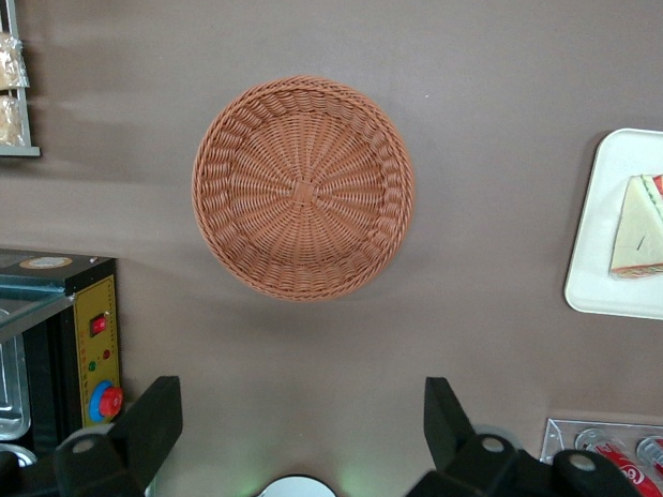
- Tell me the distance between the camera and the tray @ (617, 165).
- ~56.9 cm.
